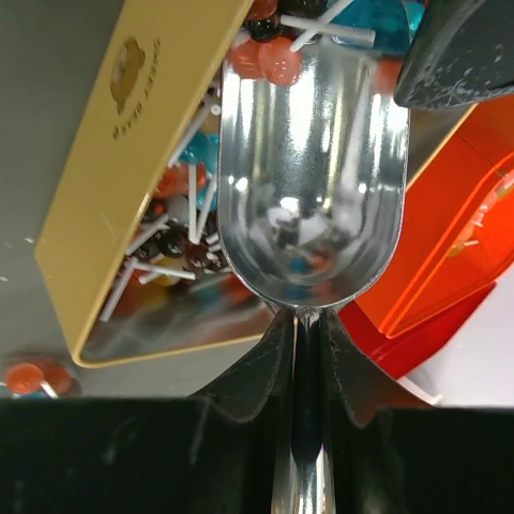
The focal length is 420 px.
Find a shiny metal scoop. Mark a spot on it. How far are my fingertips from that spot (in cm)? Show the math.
Where the fingertips would meet: at (309, 317), depth ≈ 14.9 cm
Shiny metal scoop: at (314, 150), depth ≈ 12.2 cm
Forward = object depth - fingertip depth = 12.2 - 14.9 = -2.7 cm
Right of the fingertips ≈ 0.2 cm
Down from the fingertips ≈ -5.2 cm
Total distance = sqrt(forward^2 + right^2 + down^2) = sqrt((-2.7)^2 + 0.2^2 + (-5.2)^2) = 5.9 cm
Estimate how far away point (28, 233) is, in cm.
15.4
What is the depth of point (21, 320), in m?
0.18
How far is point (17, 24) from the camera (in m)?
0.11
